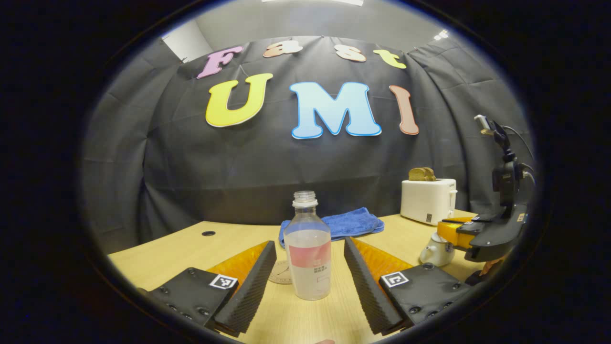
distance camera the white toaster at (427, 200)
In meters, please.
approximately 0.38 m
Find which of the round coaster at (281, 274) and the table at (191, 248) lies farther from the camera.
the table
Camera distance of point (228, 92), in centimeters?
approximately 59 cm
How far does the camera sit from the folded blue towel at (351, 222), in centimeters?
approximately 48 cm
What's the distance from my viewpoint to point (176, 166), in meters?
approximately 0.56 m
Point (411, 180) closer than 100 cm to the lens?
yes
